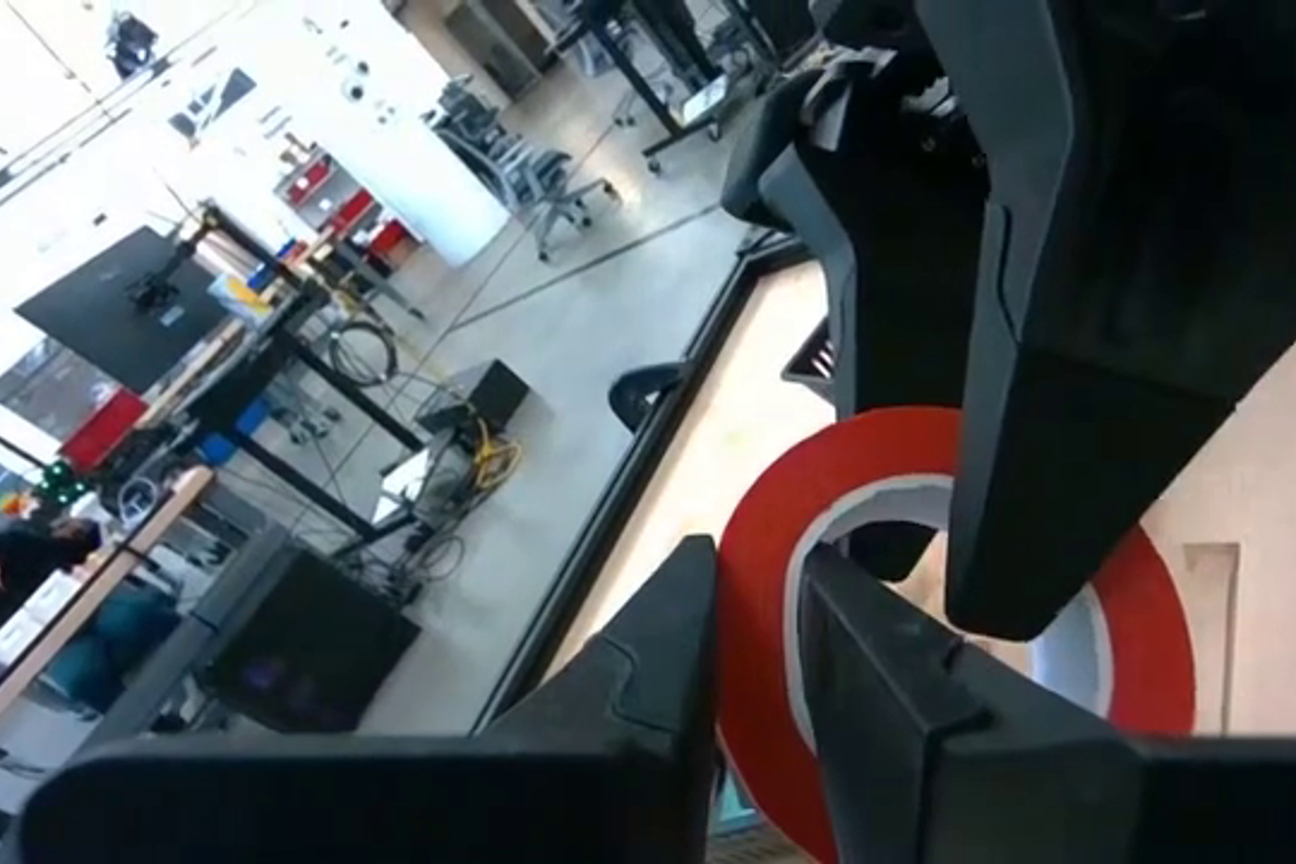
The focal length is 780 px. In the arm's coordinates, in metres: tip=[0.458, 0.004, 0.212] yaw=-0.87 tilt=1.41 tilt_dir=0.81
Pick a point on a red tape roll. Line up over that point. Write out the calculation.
Red tape roll: at (896, 442)
Spot straight below the gripper: (758, 576)
Error right in the image ~ 0.025 m
Error up in the image ~ 0.009 m
Image right, in the arm's axes = (cos(yaw), sin(yaw)) = (cos(-0.87), sin(-0.87)) = (0.645, -0.764)
Image up, in the arm's axes = (-sin(yaw), cos(yaw)) = (0.764, 0.645)
Move = error right * image right + error up * image up = 0.025 * (0.645, -0.764) + 0.009 * (0.764, 0.645) = (0.023, -0.013) m
Goal = tip + move = (0.458, 0.004) + (0.023, -0.013) = (0.481, -0.009) m
Length of the move = sqrt(0.023**2 + (-0.013)**2) = 0.026 m
Lined up to begin with (within 0.02 m)? 0.026 >= 0.02, so no
